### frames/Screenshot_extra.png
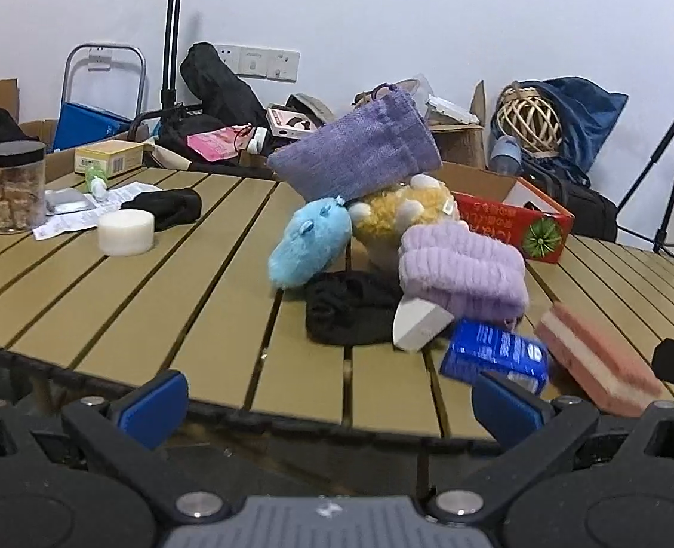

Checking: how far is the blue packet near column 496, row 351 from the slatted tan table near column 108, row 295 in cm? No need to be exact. 31
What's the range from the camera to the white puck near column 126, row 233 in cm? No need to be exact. 40
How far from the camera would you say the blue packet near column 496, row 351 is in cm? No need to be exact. 29
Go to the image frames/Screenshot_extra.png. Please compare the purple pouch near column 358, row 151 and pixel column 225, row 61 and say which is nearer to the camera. purple pouch near column 358, row 151
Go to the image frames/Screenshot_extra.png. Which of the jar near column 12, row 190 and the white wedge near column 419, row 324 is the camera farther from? jar
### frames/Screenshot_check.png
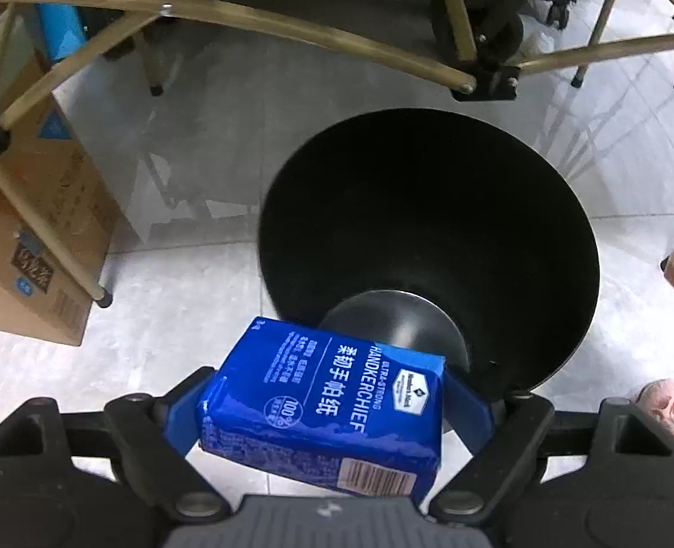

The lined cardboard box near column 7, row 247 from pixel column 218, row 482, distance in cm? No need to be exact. 34
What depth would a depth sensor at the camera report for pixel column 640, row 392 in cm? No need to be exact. 47
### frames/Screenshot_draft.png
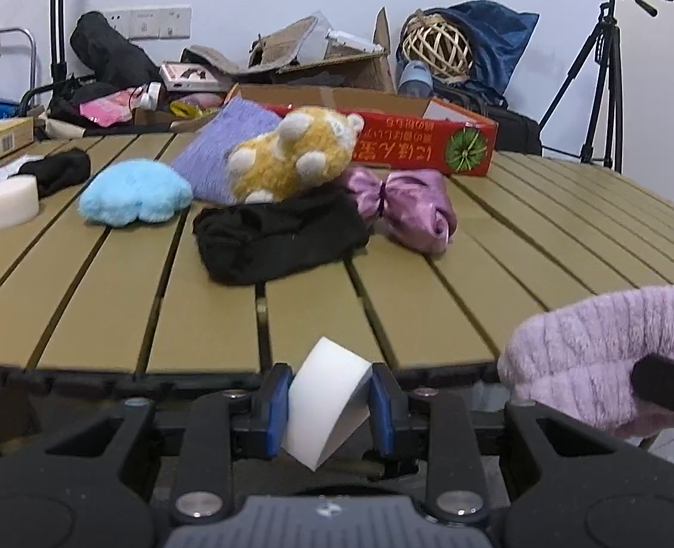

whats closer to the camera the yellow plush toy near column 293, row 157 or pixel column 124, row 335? pixel column 124, row 335
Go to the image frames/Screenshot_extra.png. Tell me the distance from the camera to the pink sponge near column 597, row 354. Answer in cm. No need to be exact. 27
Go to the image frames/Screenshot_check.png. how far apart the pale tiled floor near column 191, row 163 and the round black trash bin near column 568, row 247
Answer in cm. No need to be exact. 56
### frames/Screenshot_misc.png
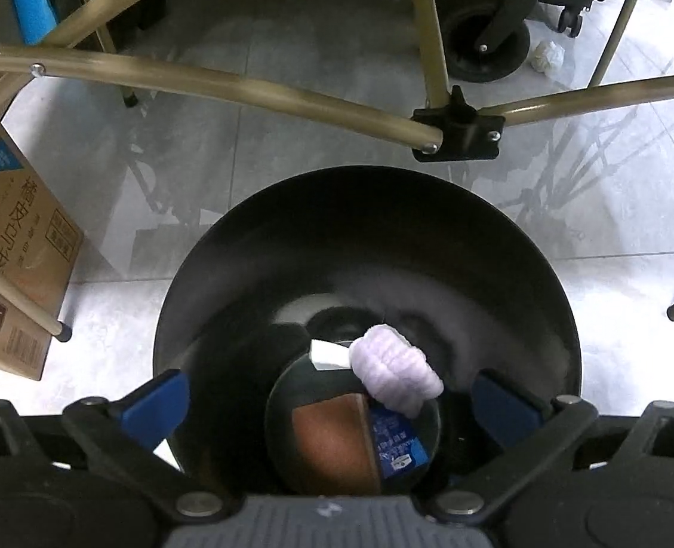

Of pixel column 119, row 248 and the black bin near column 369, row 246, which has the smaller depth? black bin near column 369, row 246
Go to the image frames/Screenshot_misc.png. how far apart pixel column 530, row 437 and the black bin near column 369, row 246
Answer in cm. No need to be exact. 23
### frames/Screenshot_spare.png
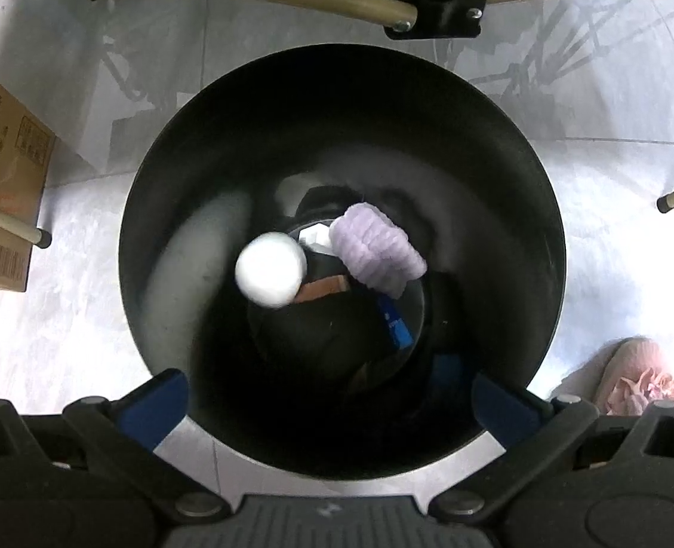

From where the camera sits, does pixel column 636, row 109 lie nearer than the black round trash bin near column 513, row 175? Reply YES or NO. NO.
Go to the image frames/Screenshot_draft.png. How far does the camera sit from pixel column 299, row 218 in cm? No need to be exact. 32
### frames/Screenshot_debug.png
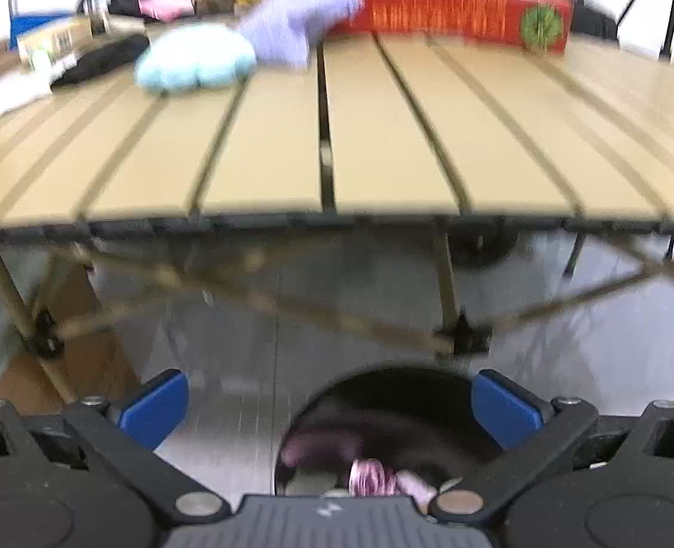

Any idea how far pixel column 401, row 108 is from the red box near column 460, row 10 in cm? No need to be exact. 25
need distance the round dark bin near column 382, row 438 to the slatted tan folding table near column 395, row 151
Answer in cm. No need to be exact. 35
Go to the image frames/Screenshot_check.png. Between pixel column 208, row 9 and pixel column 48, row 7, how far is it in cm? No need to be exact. 84
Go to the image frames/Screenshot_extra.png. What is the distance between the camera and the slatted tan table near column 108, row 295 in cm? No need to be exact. 34
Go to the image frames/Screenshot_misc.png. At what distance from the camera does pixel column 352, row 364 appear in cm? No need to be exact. 44
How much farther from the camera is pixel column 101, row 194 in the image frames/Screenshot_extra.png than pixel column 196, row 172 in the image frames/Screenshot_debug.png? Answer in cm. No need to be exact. 32
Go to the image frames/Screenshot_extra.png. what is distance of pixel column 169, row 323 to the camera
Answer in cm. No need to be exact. 32
